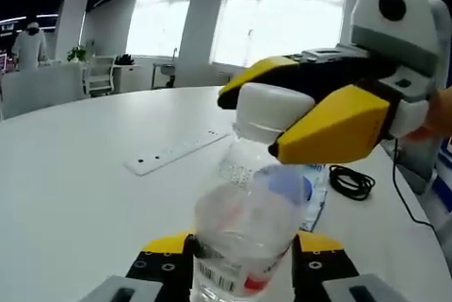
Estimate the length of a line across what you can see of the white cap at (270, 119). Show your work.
True size: about 2.2 cm
Edge pixels: (265, 143), (279, 87)
Size in pixels = sqrt((279 - 265)^2 + (143 - 87)^2) = 58 px
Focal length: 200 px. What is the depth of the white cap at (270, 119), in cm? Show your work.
Depth = focal length * true size / size in pixels = 200 * 2.2 / 58 = 7.6 cm
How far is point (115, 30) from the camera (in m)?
3.446
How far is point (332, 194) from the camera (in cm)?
34.3
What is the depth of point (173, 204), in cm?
24.6
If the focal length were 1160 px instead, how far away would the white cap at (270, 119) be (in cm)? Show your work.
Depth = focal length * true size / size in pixels = 1160 * 2.2 / 58 = 44.0 cm
